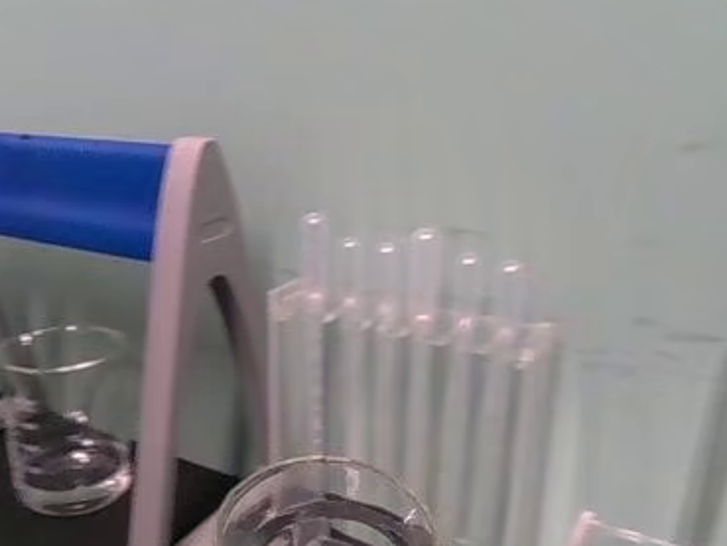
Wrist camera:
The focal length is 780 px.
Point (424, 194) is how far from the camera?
~46.6 cm
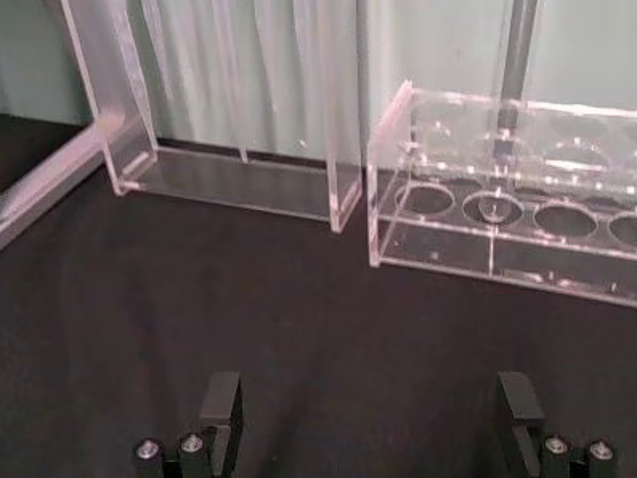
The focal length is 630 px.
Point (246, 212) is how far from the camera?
~38.3 cm
